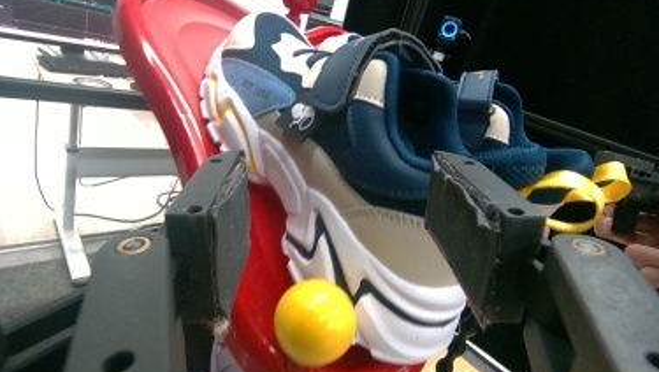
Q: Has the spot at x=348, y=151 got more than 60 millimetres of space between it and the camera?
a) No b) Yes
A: b
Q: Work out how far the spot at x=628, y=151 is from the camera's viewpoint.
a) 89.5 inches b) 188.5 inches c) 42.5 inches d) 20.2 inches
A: c
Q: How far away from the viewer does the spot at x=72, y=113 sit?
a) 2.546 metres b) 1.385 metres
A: b
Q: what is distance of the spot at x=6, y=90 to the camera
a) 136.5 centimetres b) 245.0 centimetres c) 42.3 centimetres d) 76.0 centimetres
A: d
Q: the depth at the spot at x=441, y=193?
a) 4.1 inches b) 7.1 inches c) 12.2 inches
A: a
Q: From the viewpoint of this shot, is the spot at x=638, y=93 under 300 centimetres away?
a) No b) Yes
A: b
